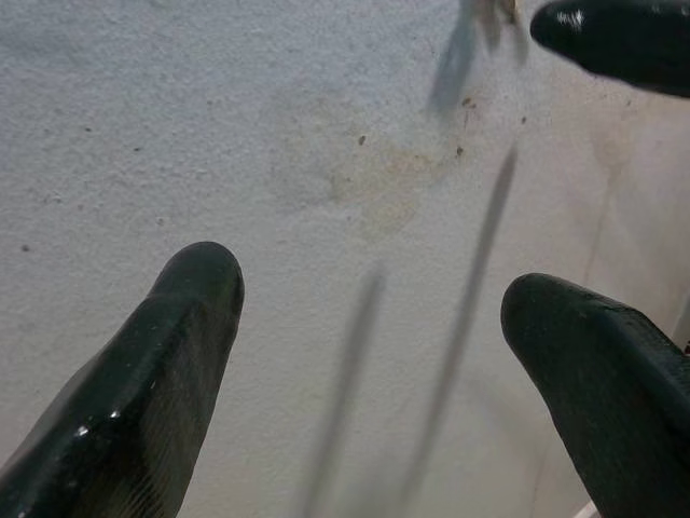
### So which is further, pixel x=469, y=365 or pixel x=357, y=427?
Between pixel x=357, y=427 and pixel x=469, y=365, the one that lies farther from the camera is pixel x=469, y=365.

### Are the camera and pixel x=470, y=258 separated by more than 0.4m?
No.

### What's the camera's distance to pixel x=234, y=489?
Along the camera's viewing axis, pixel x=234, y=489 is 0.232m out.

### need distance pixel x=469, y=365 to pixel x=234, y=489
From pixel x=469, y=365 to pixel x=234, y=489 it is 0.175m.

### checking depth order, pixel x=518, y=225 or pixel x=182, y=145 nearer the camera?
Weighing pixel x=518, y=225 against pixel x=182, y=145 for camera distance, the nearer is pixel x=182, y=145.

